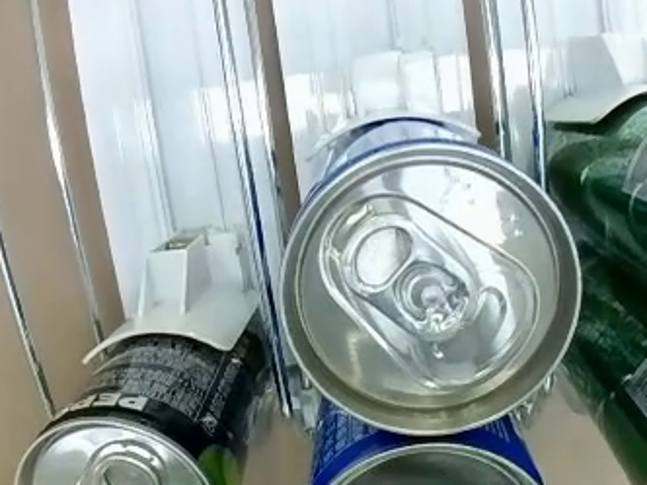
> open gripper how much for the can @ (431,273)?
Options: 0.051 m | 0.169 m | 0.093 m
0.051 m
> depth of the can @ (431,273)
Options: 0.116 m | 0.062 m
0.116 m
